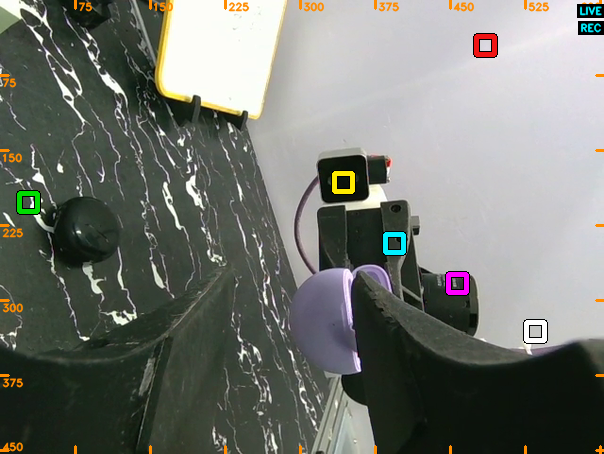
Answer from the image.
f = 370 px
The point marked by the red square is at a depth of 57.4 cm.
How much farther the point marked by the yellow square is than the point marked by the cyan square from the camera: 6.1 cm.
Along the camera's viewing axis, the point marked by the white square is 61.7 cm out.
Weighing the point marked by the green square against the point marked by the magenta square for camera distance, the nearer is the point marked by the green square.
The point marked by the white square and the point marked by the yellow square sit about 51.9 cm from each other.
